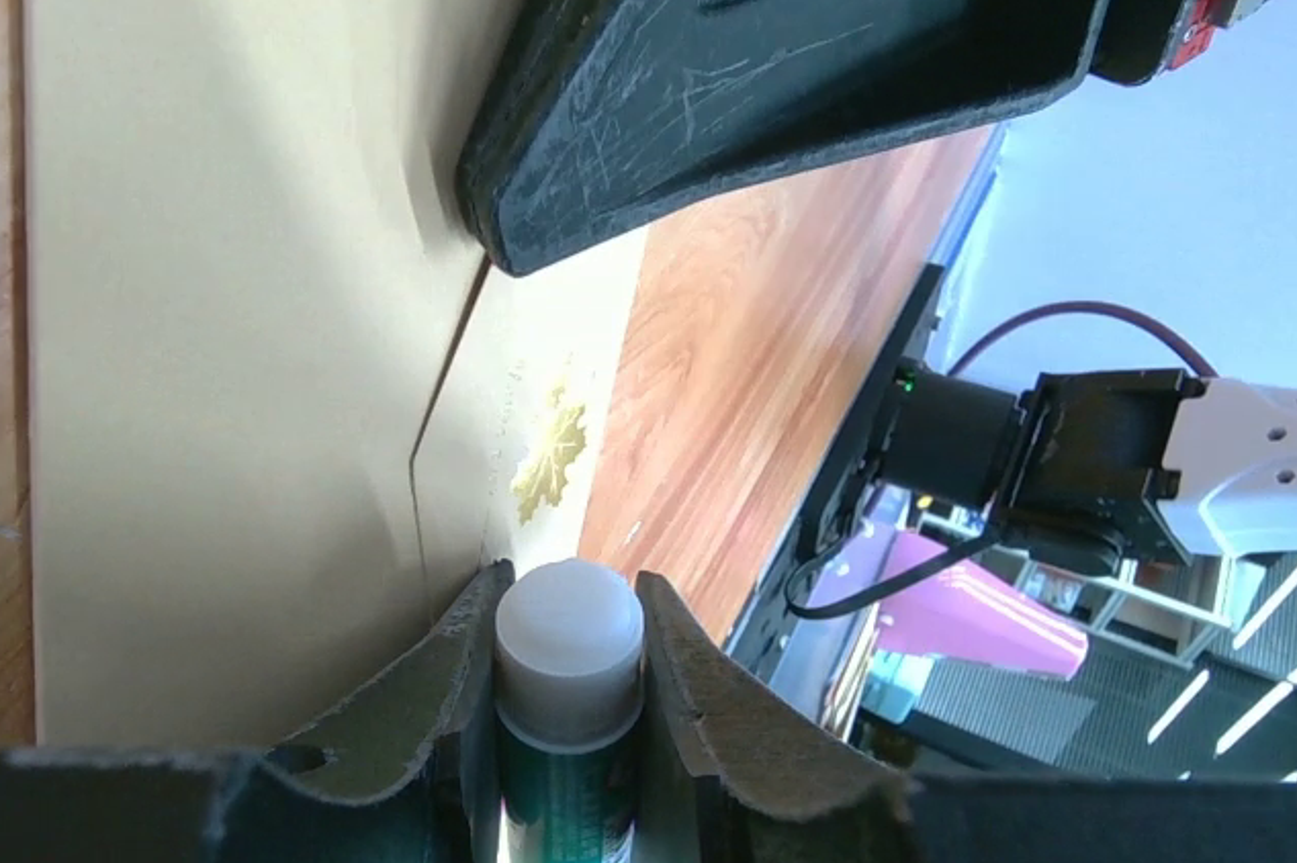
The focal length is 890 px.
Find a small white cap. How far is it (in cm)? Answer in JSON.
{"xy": [571, 606], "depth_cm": 10.6}
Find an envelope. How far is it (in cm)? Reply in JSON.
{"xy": [289, 420], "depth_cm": 9.8}
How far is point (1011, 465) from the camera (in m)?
0.420
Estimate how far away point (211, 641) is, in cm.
9.8
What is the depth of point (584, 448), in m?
0.169
